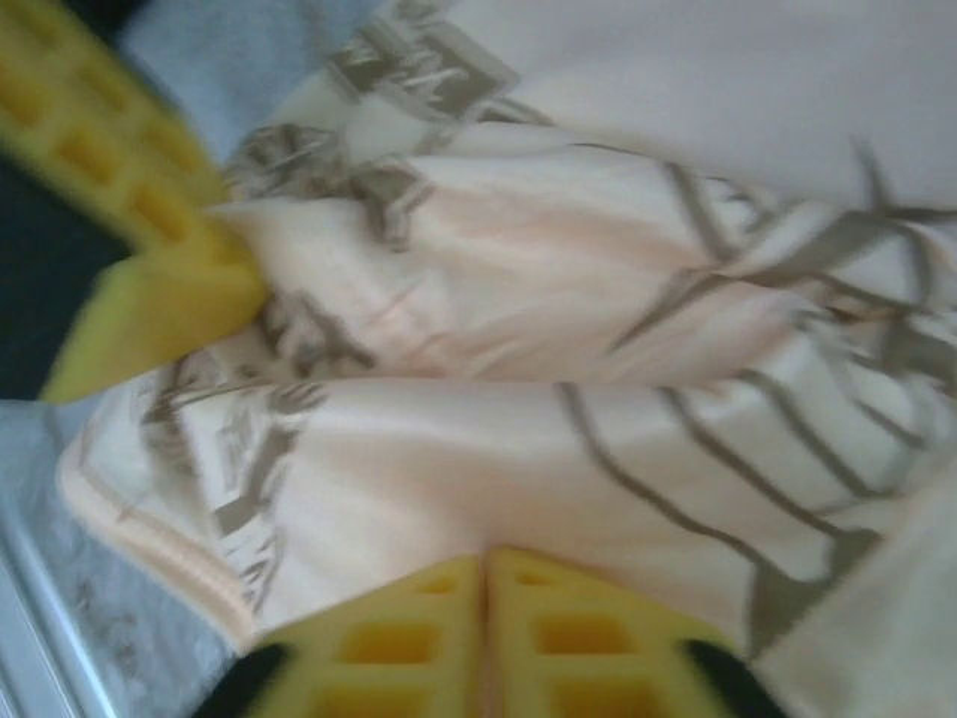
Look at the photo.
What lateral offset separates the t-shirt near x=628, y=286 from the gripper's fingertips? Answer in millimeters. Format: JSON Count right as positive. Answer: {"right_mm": 23}
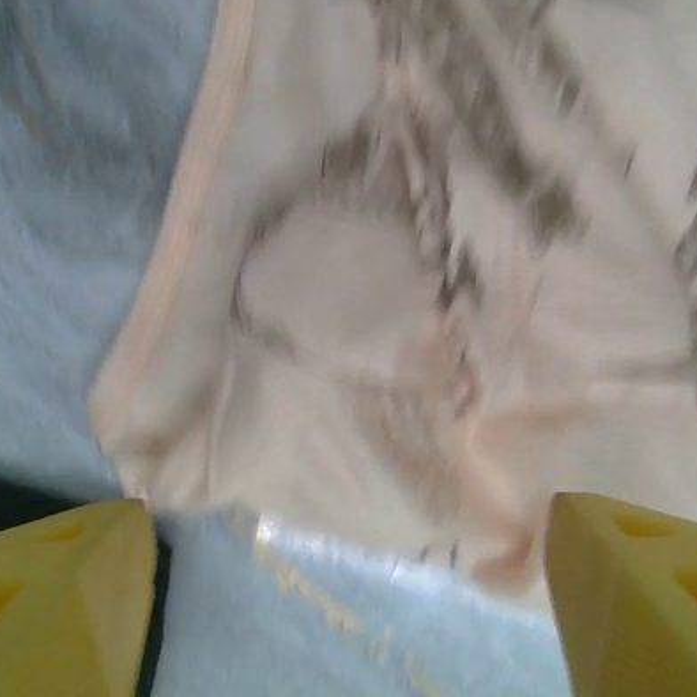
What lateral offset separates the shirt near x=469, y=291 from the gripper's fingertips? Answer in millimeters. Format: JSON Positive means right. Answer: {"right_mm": 42}
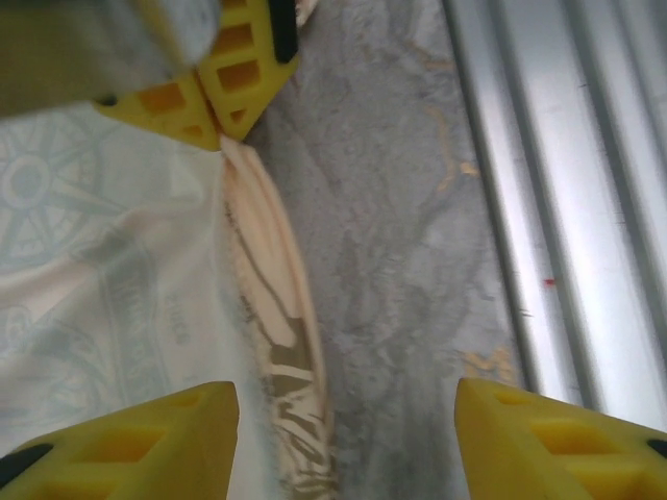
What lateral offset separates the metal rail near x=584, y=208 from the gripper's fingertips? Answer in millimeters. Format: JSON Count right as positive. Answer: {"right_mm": 86}
